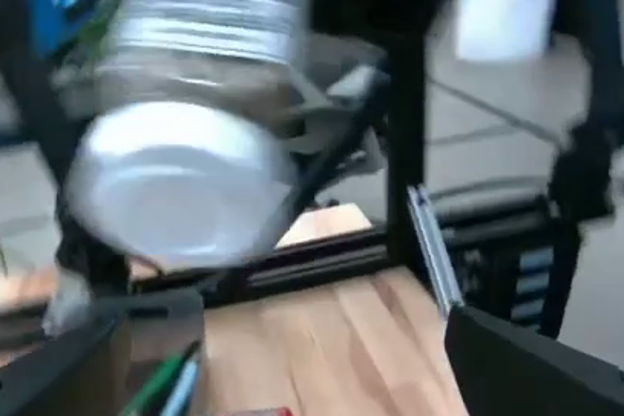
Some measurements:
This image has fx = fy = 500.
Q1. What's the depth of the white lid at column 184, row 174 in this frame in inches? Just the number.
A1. 4.0

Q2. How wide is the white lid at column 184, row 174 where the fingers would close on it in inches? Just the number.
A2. 1.8

